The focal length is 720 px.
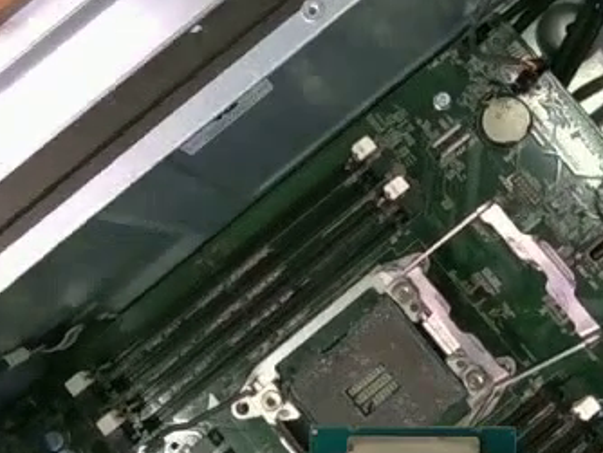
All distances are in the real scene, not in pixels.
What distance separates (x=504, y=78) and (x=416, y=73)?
0.040 m

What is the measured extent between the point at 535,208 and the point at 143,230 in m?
0.170

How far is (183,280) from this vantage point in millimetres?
320

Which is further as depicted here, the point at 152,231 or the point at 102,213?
the point at 152,231

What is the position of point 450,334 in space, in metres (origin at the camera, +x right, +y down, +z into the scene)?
(0.064, 0.046, 0.301)

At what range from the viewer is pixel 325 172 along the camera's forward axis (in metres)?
0.316

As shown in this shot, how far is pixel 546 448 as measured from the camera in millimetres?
296

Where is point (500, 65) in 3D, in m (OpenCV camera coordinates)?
(0.089, -0.072, 0.313)

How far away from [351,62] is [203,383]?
0.165m

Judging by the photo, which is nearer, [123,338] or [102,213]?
[102,213]

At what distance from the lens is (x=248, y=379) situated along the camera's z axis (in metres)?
0.315

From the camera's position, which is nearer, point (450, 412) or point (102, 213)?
point (102, 213)

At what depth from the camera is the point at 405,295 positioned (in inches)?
12.10

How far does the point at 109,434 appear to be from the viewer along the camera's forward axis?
0.320 metres

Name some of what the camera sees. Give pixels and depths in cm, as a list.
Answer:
- cpu cover (549, 275): 30.5 cm

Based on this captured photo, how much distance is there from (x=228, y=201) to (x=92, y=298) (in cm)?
6.4

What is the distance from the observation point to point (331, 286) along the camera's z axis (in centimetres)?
31.3

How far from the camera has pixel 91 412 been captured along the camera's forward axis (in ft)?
1.054
